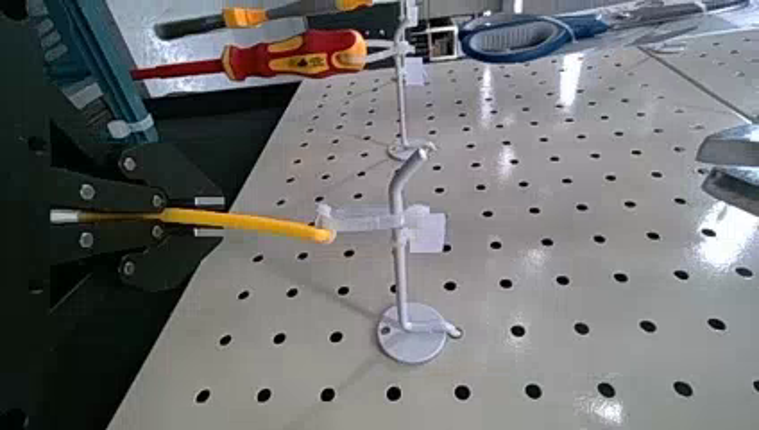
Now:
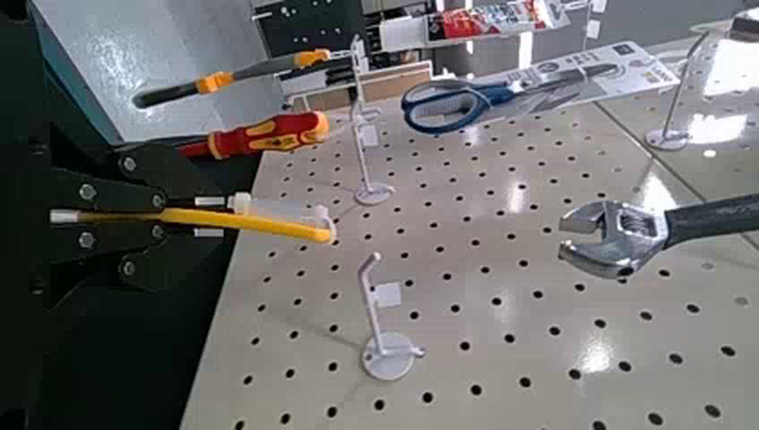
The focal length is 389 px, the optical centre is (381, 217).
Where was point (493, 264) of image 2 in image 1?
[558, 236]
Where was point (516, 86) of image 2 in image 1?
[609, 19]
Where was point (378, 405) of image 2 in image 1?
[392, 394]
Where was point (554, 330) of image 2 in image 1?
[646, 325]
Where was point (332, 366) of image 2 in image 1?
[335, 336]
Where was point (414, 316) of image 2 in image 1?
[450, 287]
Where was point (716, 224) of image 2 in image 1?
out of view
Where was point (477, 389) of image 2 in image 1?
[534, 390]
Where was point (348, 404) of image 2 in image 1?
[351, 387]
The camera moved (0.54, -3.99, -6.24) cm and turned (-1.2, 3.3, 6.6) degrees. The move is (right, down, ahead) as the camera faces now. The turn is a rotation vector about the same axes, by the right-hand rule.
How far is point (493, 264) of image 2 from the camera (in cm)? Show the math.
In image 1: (558, 236)
Lens distortion: small
Without the rotation = (558, 236) rotated by (1.2, -3.3, -6.6) degrees = (532, 209)
Disparity in y = 209 - 264 = -55 px
Pixels from centre = 209 - 217 = -8 px
Depth = (focal length * move down - pixels from centre * move ahead) / disparity = (389 * (-3.99) - (-8) * (-6.24)) / (-55) = (-1552.11 - 49.92) / (-55) = -1602.03 / (-55) = 29.1 cm
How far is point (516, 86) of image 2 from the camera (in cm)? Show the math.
In image 1: (609, 19)
Lens distortion: small
Without the rotation = (609, 19) rotated by (1.2, -3.3, -6.6) degrees = (558, -9)
Disparity in y = -9 - 86 = -95 px
Pixels from centre = -9 - 217 = -226 px
Depth = (focal length * move down - pixels from centre * move ahead) / disparity = (389 * (-3.99) - (-226) * (-6.24)) / (-95) = (-1552.11 - 1410.24) / (-95) = -2962.35 / (-95) = 31.2 cm
